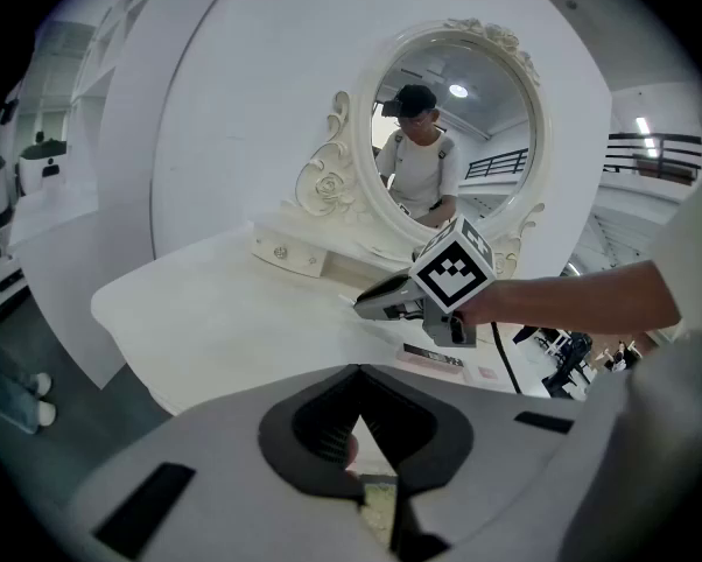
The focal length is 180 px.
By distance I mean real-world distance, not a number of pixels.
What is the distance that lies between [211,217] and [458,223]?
2.228 ft

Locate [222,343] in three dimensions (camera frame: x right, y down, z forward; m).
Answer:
(-0.157, 0.076, 0.182)

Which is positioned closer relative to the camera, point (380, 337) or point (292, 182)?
point (380, 337)

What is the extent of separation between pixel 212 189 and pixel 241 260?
13.54 inches

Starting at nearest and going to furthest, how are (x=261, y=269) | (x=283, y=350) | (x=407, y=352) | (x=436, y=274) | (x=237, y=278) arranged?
(x=436, y=274) → (x=283, y=350) → (x=407, y=352) → (x=237, y=278) → (x=261, y=269)

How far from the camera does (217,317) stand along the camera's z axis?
20.8 centimetres

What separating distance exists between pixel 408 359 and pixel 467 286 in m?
0.16

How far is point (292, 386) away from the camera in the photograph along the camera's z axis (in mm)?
76

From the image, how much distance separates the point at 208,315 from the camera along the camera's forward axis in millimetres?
204

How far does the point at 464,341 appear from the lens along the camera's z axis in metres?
0.21

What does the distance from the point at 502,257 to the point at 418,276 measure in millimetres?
426

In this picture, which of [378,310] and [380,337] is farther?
[380,337]

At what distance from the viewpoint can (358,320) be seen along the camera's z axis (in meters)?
0.32

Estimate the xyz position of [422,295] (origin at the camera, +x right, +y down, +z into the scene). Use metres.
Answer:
(0.080, 0.016, 0.188)

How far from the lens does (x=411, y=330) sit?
34.0cm

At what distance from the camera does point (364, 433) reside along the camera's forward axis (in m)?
0.15

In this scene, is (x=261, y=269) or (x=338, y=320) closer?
(x=338, y=320)

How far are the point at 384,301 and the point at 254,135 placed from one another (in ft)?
1.78

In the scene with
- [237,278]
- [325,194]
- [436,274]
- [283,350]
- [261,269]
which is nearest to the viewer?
[436,274]

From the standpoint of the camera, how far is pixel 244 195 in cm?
44.1

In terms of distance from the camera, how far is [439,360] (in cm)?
25.7

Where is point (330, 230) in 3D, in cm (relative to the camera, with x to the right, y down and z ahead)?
(-5.1, -12.7, 42.9)

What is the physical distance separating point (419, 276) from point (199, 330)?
26.9 cm
